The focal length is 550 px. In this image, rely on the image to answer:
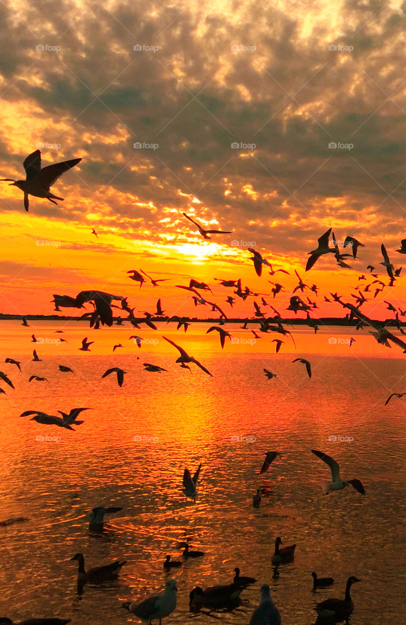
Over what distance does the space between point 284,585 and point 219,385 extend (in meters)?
41.1

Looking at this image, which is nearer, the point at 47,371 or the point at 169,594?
the point at 169,594

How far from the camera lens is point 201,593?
1531cm

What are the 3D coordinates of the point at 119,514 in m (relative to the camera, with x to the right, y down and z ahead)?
(-3.31, 7.97, 21.59)

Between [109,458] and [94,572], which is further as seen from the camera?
[109,458]

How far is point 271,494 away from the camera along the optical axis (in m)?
24.0

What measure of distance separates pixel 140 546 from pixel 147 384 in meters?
39.6

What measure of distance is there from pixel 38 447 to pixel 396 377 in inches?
1869

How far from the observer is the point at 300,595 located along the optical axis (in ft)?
52.2

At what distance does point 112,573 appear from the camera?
1655 centimetres

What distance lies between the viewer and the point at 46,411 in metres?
39.8

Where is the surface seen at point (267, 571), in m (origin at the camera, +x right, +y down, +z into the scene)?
(2.06, 8.19, 17.36)

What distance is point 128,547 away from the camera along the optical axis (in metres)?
18.8

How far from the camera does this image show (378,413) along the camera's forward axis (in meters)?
43.3

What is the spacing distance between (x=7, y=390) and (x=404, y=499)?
38.3m

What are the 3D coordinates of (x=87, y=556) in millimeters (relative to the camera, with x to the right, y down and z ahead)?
(-3843, 8117, 18203)

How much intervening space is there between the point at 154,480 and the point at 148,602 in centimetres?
1133

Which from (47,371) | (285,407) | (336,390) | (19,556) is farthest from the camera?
(47,371)

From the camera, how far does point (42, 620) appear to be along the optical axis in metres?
13.8

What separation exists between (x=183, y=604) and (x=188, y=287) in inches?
582

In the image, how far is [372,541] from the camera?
1945 centimetres

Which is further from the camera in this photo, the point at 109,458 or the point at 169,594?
the point at 109,458

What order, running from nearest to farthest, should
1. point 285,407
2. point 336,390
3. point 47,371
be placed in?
point 285,407 → point 336,390 → point 47,371
